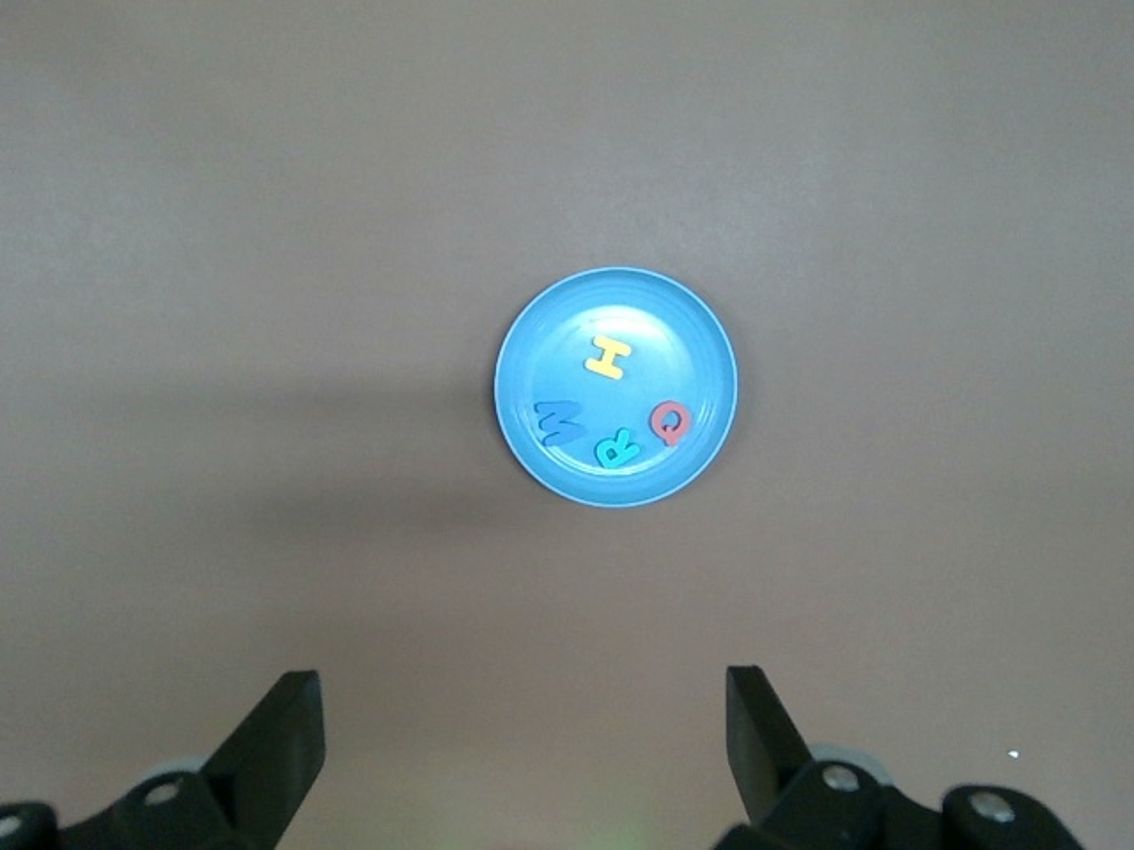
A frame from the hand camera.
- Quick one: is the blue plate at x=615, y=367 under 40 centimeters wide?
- Yes
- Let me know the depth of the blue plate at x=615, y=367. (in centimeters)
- 57.2 centimeters
